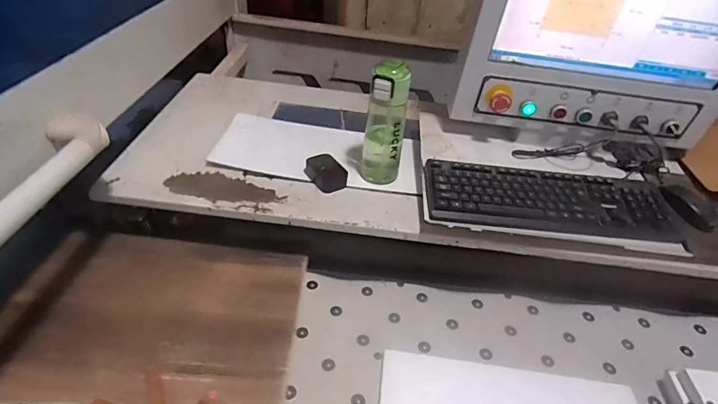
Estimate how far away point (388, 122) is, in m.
0.72
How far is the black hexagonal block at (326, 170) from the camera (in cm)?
79.4
